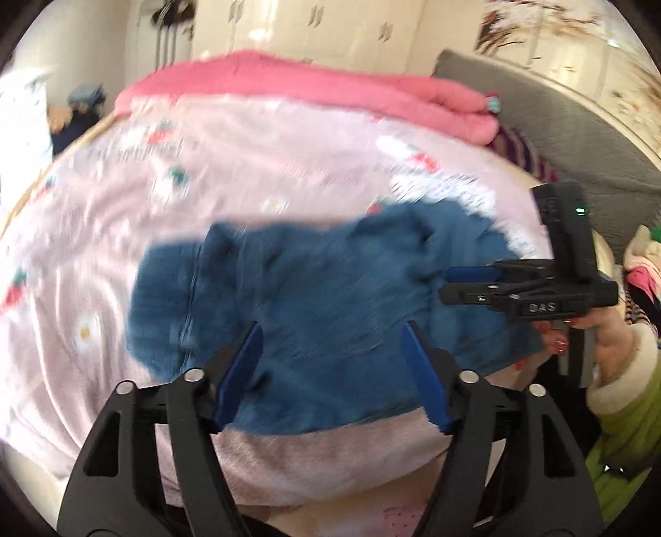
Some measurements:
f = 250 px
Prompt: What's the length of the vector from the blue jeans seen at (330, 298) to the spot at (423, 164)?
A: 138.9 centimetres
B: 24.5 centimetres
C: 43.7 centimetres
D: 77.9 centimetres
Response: C: 43.7 centimetres

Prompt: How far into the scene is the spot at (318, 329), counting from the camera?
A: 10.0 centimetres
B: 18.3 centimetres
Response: B: 18.3 centimetres

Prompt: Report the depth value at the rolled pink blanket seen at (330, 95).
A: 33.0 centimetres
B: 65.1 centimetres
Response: B: 65.1 centimetres

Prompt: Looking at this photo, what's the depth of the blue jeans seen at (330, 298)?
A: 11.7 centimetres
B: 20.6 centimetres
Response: B: 20.6 centimetres

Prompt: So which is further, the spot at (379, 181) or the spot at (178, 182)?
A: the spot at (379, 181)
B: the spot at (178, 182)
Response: A: the spot at (379, 181)

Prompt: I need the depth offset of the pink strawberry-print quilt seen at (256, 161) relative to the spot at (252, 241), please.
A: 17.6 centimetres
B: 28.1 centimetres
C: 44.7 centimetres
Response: A: 17.6 centimetres

